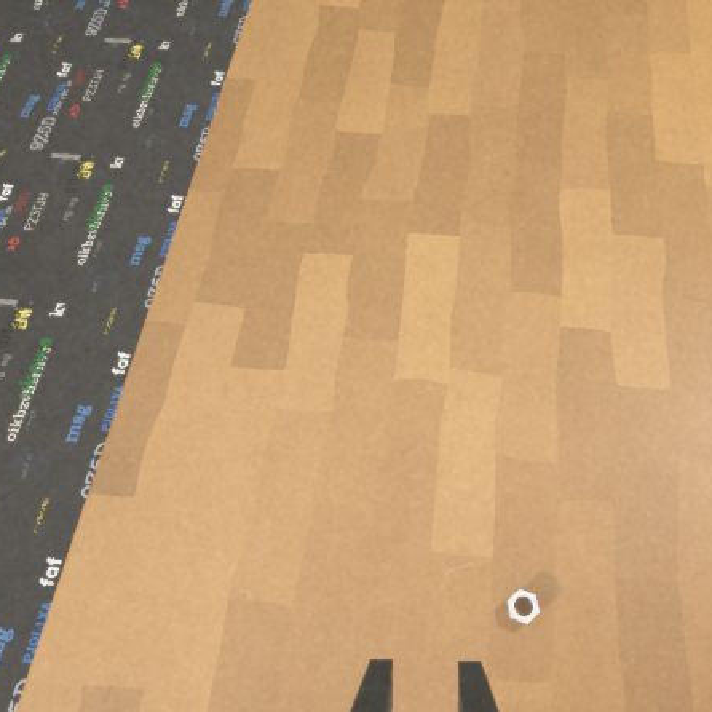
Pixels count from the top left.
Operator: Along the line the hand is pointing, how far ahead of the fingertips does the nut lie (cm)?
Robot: 9.8 centimeters
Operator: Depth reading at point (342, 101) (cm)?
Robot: 32.2 centimeters
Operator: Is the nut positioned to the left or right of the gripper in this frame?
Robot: right
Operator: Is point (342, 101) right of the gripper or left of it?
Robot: left
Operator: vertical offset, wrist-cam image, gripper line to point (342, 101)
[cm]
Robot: 19.4 centimeters up
